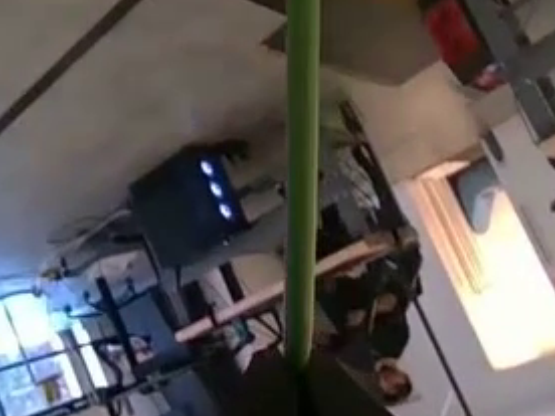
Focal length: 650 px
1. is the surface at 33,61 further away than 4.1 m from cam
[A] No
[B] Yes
[A] No
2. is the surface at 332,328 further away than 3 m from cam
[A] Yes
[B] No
[A] Yes
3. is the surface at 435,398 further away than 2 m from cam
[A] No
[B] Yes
[B] Yes
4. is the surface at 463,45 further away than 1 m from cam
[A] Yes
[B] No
[A] Yes
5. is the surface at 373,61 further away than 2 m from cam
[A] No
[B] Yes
[B] Yes
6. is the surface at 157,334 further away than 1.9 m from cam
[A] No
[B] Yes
[B] Yes
